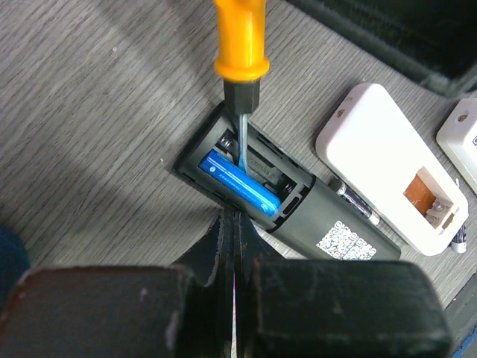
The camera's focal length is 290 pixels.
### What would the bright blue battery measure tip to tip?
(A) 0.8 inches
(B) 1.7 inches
B

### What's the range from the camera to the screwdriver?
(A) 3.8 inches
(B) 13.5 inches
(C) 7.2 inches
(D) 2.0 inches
A

